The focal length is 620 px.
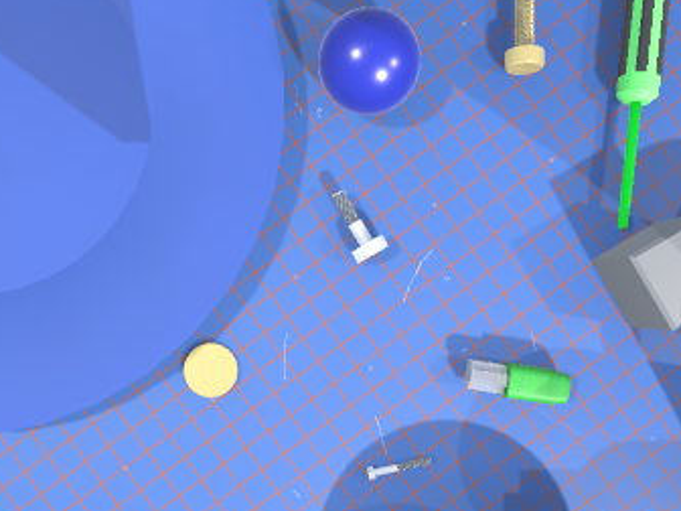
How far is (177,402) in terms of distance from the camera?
25.2cm

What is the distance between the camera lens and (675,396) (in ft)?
0.872

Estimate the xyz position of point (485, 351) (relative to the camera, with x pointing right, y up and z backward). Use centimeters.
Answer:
(6.1, -4.1, -26.2)

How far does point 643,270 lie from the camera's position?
0.235m

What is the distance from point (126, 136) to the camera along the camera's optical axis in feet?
0.831

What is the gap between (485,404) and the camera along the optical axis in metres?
0.260

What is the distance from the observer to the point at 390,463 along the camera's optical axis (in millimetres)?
256

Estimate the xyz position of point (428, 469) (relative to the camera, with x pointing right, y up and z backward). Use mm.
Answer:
(37, -90, -257)

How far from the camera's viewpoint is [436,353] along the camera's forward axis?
260mm

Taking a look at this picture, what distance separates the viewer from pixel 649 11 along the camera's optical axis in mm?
257
